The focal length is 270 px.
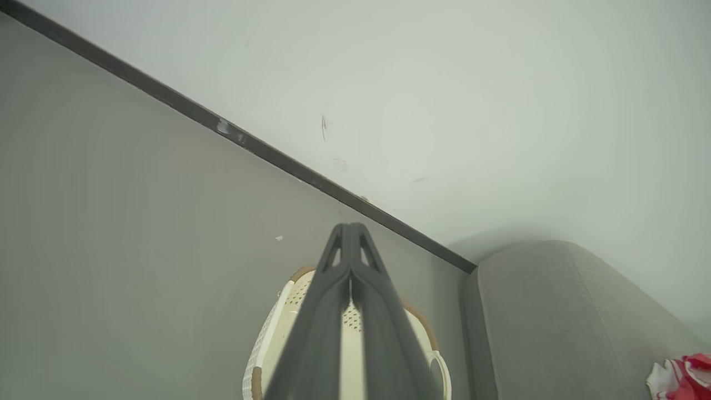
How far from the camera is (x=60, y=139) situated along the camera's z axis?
45.1 centimetres

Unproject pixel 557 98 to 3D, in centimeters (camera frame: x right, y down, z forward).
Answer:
(36.7, -17.0, 47.9)

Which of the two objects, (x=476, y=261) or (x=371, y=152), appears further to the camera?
(x=476, y=261)

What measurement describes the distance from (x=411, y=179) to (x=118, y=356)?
611 millimetres

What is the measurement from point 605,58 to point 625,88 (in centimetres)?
7.6

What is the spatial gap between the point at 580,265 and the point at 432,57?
20.36 inches

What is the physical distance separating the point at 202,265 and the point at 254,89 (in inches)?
14.31

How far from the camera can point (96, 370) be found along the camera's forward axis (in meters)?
0.325

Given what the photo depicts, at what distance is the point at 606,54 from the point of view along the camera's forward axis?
41.9 centimetres

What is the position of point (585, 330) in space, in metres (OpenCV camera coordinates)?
(0.413, 0.250, 0.464)

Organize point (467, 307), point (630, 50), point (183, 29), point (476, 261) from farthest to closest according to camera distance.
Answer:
point (476, 261)
point (467, 307)
point (183, 29)
point (630, 50)

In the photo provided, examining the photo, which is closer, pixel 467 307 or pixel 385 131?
pixel 385 131

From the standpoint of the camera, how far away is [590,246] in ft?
2.342

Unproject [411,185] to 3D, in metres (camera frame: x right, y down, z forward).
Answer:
(0.141, -0.016, 0.676)

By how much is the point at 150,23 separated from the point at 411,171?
617mm

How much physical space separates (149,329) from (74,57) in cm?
61.2

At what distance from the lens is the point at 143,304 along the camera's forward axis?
392mm

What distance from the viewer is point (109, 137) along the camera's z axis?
0.502 meters

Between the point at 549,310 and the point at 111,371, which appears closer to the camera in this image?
the point at 111,371

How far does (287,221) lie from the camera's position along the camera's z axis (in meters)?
0.618

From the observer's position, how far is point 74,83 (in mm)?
519

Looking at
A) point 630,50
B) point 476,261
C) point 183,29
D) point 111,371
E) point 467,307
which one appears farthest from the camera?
point 476,261

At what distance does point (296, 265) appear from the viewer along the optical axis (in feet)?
1.859
